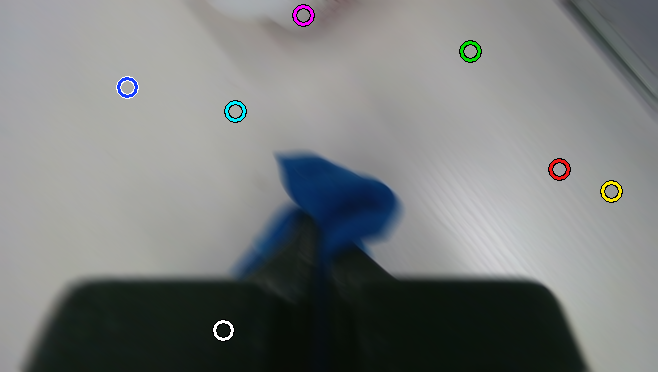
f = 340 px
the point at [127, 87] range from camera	313mm
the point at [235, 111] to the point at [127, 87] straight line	115mm
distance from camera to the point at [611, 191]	232mm
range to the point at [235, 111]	290mm
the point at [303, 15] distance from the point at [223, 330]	226mm
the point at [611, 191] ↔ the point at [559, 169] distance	36mm
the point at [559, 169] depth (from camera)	239mm
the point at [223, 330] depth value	31mm
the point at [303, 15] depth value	219mm
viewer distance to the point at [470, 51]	259mm
